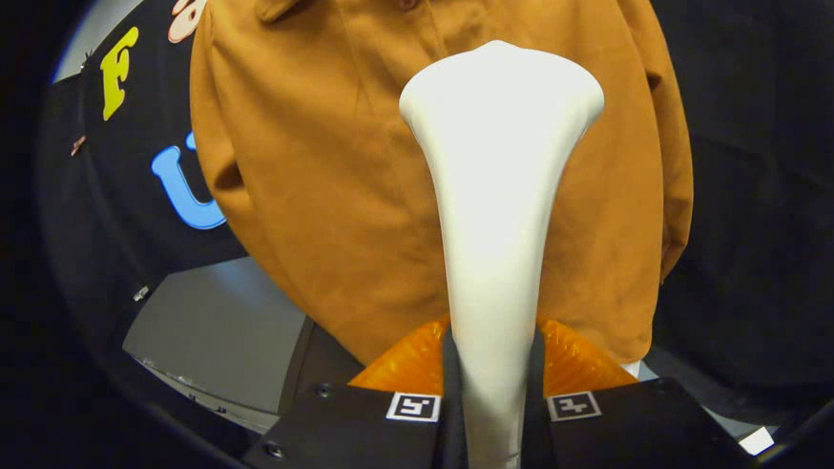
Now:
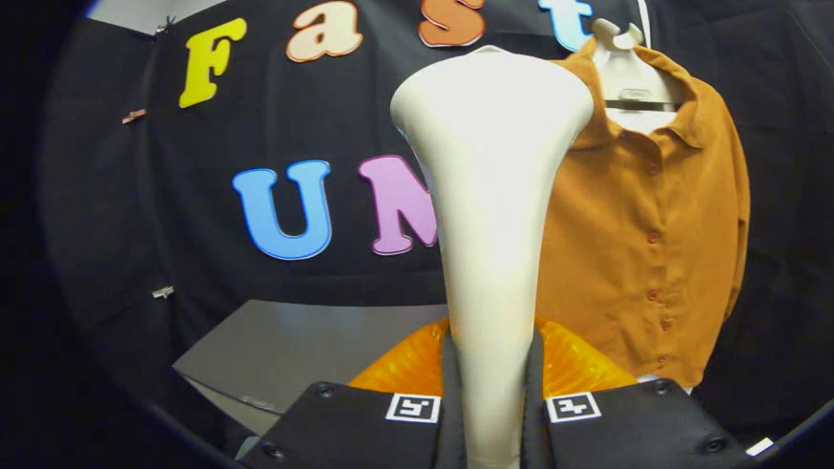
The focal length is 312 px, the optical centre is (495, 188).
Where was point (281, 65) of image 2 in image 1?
[165, 51]
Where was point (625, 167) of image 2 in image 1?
[351, 13]
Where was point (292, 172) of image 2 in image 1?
[189, 141]
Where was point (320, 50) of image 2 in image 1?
[193, 25]
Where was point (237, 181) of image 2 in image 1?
[154, 166]
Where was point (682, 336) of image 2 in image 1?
[581, 290]
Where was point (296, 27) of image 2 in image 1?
[174, 14]
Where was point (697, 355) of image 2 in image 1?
[623, 318]
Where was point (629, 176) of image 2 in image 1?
[361, 23]
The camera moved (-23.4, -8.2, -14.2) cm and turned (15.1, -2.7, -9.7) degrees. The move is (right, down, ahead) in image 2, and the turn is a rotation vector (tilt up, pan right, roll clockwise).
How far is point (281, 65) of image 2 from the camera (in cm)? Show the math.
Match in image 1: (165, 51)
Lens distortion: too large to triangulate
Depth ≈ 70.0 cm
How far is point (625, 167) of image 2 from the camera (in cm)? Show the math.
Match in image 1: (351, 13)
Lens distortion: too large to triangulate
Depth ≈ 35.9 cm
